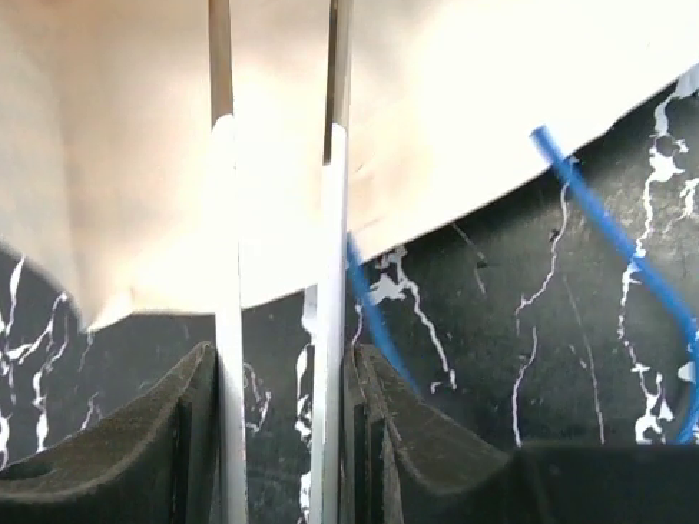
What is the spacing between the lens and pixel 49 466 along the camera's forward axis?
7.3 centimetres

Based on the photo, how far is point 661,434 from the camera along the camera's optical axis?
0.210 metres

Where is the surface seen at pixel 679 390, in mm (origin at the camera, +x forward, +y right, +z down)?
(209, 109, 43)

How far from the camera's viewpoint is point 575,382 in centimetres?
22.2

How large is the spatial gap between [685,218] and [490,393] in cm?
8.9

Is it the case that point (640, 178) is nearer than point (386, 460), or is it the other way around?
point (386, 460)

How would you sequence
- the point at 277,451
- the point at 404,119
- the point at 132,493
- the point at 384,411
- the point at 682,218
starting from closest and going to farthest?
the point at 132,493, the point at 384,411, the point at 682,218, the point at 404,119, the point at 277,451

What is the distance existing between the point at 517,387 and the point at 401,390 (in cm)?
13.3

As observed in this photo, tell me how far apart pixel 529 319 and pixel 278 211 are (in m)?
0.101

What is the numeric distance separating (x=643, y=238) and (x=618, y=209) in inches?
0.51

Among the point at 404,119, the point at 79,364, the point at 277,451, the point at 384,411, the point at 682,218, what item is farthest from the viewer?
the point at 79,364

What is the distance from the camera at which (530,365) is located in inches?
9.01

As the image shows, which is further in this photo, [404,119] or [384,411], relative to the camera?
[404,119]

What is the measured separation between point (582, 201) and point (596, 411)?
74 mm

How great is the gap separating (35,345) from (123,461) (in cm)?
30.3

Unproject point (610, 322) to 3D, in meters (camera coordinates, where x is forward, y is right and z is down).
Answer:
(0.219, 0.090, 0.021)

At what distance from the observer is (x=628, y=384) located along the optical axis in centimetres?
21.5

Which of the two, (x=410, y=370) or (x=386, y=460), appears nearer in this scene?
(x=386, y=460)

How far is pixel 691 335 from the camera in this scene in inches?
8.21

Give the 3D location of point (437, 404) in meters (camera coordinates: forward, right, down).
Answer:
(0.242, 0.034, 0.056)

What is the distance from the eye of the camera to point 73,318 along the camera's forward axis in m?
0.326

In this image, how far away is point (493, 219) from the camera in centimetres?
23.8

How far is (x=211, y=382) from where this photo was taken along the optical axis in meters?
0.127
